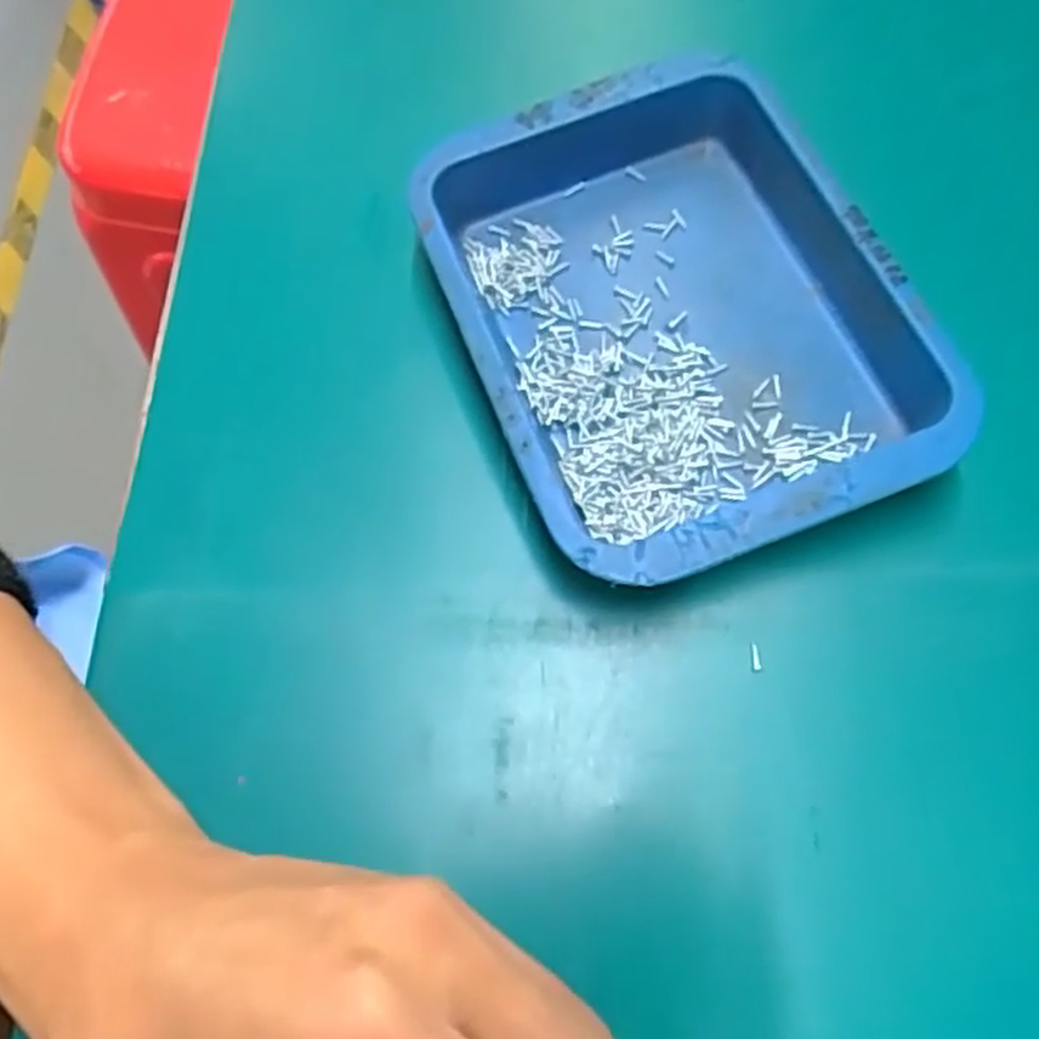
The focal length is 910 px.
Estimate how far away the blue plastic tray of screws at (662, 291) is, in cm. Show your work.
Edge pixels: (599, 80), (794, 534)
Actual span ≈ 14.4 cm
Span in pixels = √((794 - 599)² + (534 - 80)²) = 494 px
Distance from the camera = focal length × actual span / span in pixels = 910 × 14.4 / 494 = 26.5 cm
